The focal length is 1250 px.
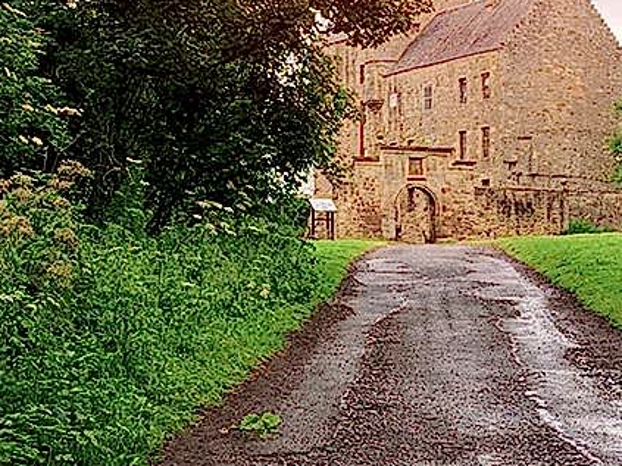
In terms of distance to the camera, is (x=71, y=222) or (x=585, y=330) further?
(x=585, y=330)

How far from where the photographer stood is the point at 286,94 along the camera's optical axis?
22.7 meters

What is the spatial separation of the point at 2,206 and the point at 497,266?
20.8m

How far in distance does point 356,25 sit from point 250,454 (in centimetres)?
1477

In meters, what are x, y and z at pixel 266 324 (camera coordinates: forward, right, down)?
(17.59, -0.60, 1.27)

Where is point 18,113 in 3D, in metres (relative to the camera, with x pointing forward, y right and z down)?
(15.76, -3.56, -1.46)

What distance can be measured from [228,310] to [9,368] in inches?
322

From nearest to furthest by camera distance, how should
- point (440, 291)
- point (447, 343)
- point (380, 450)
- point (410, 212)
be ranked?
point (380, 450), point (447, 343), point (440, 291), point (410, 212)

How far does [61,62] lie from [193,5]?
2.15 meters

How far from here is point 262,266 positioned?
2074 cm

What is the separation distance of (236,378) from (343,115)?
461 inches

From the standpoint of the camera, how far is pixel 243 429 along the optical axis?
1135 centimetres

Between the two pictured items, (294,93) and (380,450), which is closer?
(380,450)

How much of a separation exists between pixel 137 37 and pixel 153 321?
6605 millimetres

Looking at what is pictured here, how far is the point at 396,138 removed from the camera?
68574 mm

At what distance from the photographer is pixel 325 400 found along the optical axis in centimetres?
1280

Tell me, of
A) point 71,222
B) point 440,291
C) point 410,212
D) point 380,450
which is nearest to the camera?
point 380,450

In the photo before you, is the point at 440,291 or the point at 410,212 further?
the point at 410,212

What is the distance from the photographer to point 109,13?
19.5m

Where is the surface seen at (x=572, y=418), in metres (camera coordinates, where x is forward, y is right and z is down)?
(11.77, 2.48, 1.77)

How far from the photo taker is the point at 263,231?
2282cm

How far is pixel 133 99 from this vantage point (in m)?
19.9

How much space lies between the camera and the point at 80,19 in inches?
748
